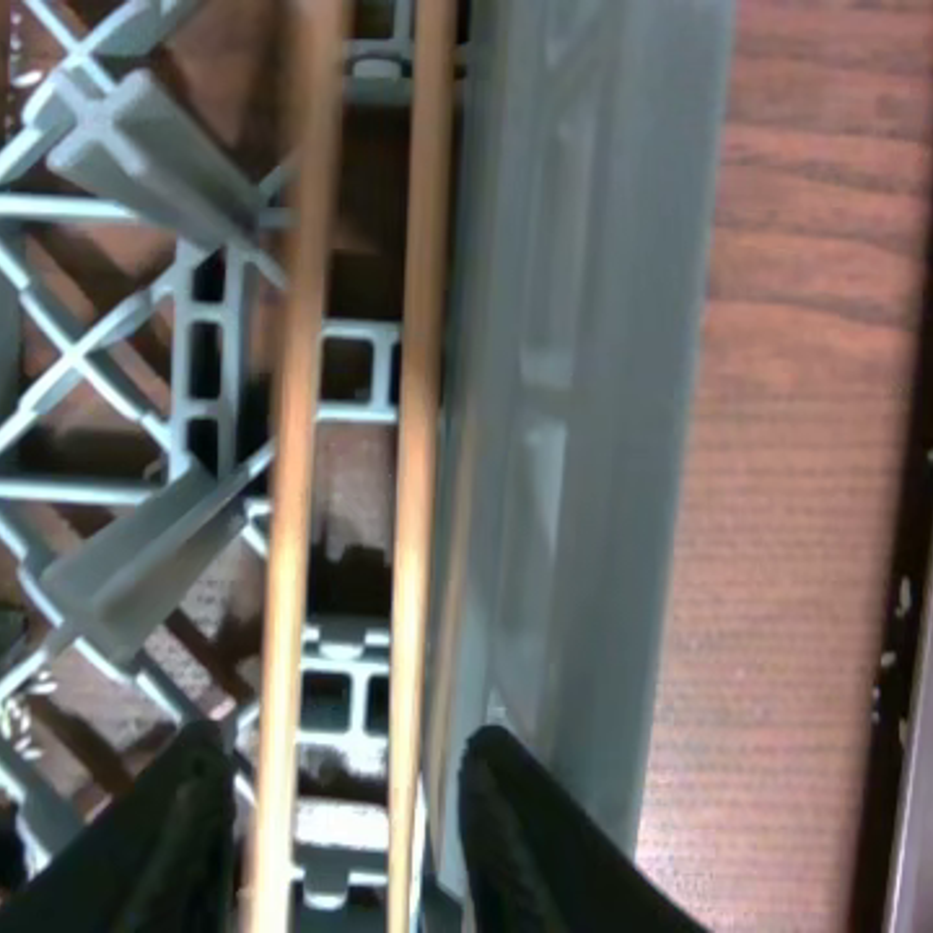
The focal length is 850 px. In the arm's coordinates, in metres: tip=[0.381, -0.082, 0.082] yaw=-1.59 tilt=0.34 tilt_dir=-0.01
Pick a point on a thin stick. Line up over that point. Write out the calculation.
Thin stick: at (299, 371)
Where the gripper would land: (345, 583)
Offset right in the image ≈ -0.008 m
Offset up in the image ≈ 0.045 m
Image right, in the arm's axes = (cos(yaw), sin(yaw)) = (cos(-1.59), sin(-1.59)) = (-0.019, -1.000)
Image up, in the arm's axes = (-sin(yaw), cos(yaw)) = (1.000, -0.019)
Move = offset right · image right + offset up · image up = -0.008 · (-0.019, -1.000) + 0.045 · (1.000, -0.019) = (0.045, 0.007) m
Goal = tip + move = (0.381, -0.082) + (0.045, 0.007) = (0.426, -0.075) m
Distance to move = √(0.045² + 0.007²) = 0.046 m
Already lined up (within 0.02 m)? 0.046 ≥ 0.02, so no
